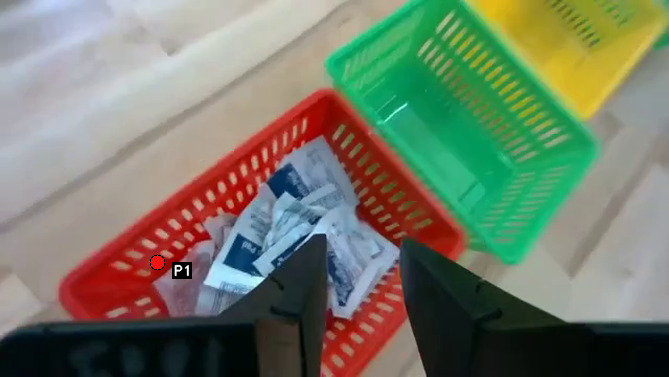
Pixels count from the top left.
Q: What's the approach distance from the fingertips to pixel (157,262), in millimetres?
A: approximately 57 mm
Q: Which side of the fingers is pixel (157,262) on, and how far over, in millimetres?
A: 105 mm to the left
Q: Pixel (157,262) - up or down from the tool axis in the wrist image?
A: down
